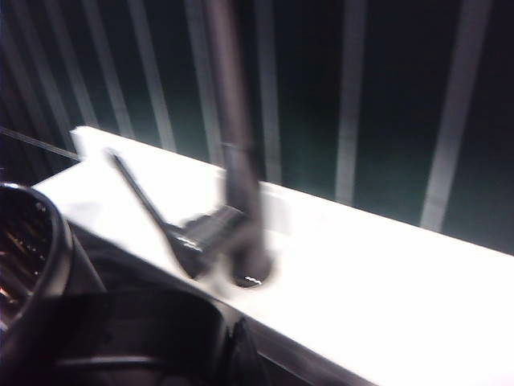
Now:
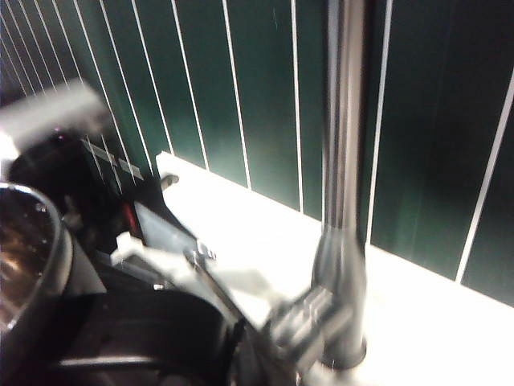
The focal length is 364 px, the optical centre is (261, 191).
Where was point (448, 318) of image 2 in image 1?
[340, 235]
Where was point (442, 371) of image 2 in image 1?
[336, 277]
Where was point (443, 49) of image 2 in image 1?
out of view
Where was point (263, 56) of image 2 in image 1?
[172, 13]
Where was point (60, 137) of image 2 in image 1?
out of view
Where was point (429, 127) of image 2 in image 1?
[308, 64]
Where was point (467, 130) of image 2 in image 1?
[335, 63]
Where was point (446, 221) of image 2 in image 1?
[330, 147]
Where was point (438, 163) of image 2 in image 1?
[318, 95]
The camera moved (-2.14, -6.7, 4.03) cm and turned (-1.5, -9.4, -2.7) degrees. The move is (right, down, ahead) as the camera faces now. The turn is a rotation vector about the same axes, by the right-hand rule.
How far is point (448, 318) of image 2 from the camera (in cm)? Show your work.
In image 1: (340, 235)
Lens distortion: small
Without the rotation = (340, 235) rotated by (1.5, 9.4, 2.7) degrees = (403, 233)
Disparity in y = 233 - 318 = -85 px
Pixels from centre = 233 - 191 = 42 px
Depth = (focal length * move down - pixels from centre * move ahead) / disparity = (364 * (-6.7) - 42 * 4.03) / (-85) = (-2438.8 - 169.26) / (-85) = -2608.06 / (-85) = 30.7 cm
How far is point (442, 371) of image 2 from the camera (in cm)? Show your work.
In image 1: (336, 277)
Lens distortion: small
Without the rotation = (336, 277) rotated by (1.5, 9.4, 2.7) degrees = (396, 276)
Disparity in y = 276 - 371 = -95 px
Pixels from centre = 276 - 191 = 85 px
Depth = (focal length * move down - pixels from centre * move ahead) / disparity = (364 * (-6.7) - 85 * 4.03) / (-95) = (-2438.8 - 342.55) / (-95) = -2781.35 / (-95) = 29.3 cm
